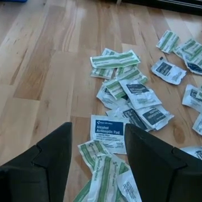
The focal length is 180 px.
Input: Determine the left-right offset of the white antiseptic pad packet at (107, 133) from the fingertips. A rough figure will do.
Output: 19 mm right
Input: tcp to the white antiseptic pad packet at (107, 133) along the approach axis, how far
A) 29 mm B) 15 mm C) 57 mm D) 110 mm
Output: D)
